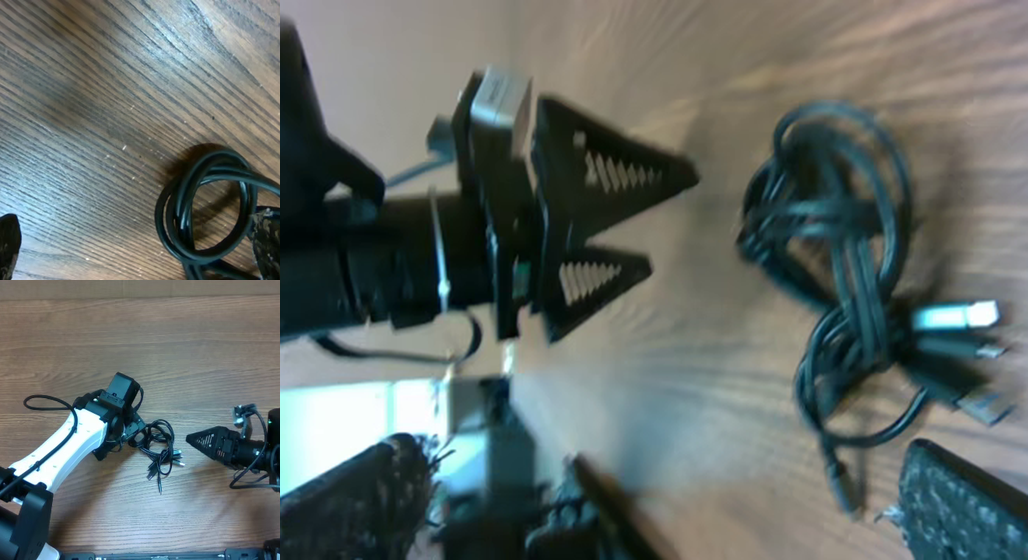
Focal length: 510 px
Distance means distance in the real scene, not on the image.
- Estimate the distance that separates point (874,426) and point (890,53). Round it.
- 7 in
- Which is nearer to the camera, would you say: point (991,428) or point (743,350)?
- point (991,428)
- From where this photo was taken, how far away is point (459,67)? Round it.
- 35 in
